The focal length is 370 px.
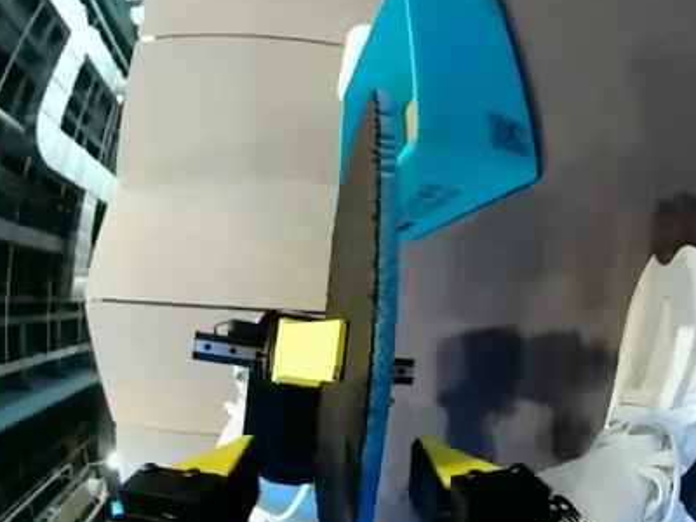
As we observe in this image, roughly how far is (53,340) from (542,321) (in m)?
8.389

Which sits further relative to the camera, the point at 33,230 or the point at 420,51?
the point at 33,230

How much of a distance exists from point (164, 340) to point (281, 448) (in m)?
1.544

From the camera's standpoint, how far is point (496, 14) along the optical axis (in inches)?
14.60

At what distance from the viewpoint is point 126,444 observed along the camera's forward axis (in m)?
1.588

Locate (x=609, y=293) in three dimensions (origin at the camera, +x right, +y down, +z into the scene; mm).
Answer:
(210, 19, 238)

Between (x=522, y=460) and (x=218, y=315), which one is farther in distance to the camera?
(x=218, y=315)

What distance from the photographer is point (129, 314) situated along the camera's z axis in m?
1.424

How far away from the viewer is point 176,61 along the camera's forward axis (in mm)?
1551

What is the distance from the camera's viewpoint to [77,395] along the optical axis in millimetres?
5733

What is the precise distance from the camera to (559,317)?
29.4cm

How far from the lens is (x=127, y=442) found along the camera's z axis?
1.594m

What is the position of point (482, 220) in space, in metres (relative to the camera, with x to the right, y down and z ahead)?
(0.171, -0.055, 0.444)

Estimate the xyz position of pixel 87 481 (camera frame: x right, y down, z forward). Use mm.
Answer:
(-5981, 4821, 5635)

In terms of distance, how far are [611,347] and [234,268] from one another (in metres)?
1.532

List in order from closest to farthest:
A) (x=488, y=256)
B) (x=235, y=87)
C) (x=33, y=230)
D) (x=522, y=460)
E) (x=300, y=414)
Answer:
(x=300, y=414)
(x=522, y=460)
(x=488, y=256)
(x=235, y=87)
(x=33, y=230)

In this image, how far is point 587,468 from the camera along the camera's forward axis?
107 mm

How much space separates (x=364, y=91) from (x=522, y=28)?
381mm

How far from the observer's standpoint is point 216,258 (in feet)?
5.177

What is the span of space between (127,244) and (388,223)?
175.0 cm

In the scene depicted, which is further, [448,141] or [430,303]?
[430,303]

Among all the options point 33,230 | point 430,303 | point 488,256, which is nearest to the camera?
point 488,256

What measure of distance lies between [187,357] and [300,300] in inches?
23.76
